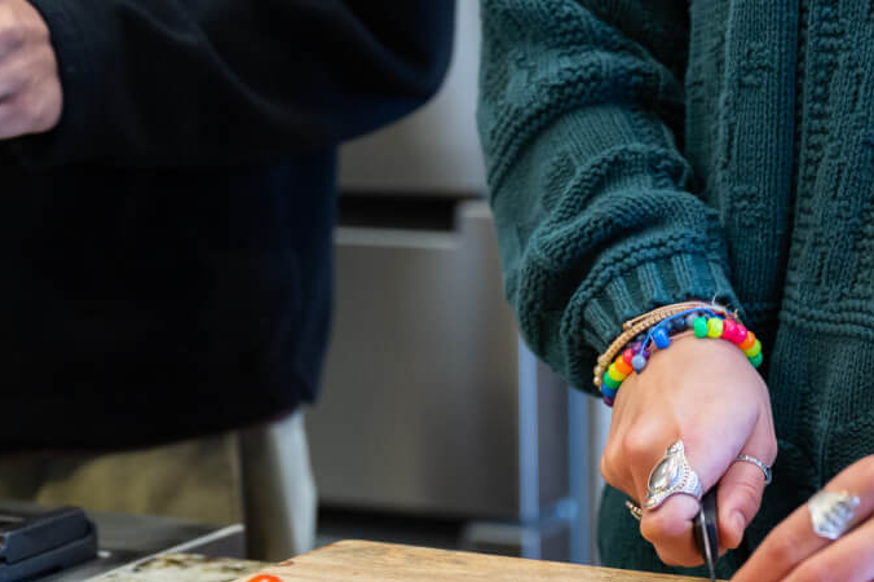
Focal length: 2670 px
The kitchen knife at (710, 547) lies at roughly 1047 mm from the camera.
